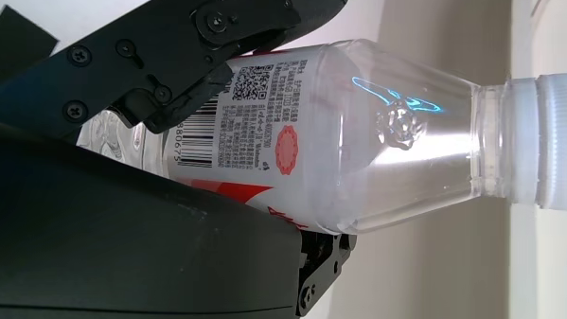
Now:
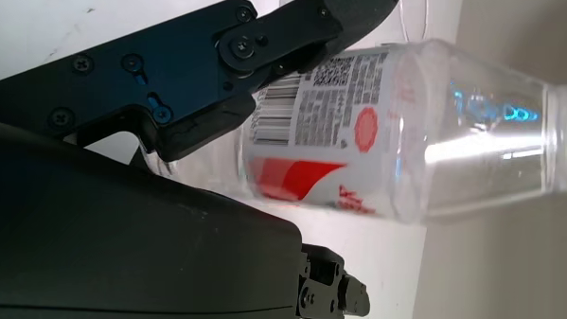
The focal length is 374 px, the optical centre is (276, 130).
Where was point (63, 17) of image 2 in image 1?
out of view
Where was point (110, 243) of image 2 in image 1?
on the gripper
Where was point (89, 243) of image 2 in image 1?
on the gripper
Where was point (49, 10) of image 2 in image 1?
out of view
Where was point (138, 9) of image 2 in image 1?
out of view
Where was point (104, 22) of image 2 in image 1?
out of view
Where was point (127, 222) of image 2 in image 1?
on the gripper
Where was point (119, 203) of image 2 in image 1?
on the gripper
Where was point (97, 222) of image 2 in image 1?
on the gripper
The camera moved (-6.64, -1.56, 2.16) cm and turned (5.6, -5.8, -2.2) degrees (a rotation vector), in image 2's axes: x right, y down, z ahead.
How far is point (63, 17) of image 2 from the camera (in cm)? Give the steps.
Same point in image 1: out of view, so can't triangulate
Estimated depth ≈ 13.8 cm
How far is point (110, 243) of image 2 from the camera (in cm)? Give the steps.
Same point in image 1: it moves with the camera, so can't triangulate
Estimated depth ≈ 5.5 cm
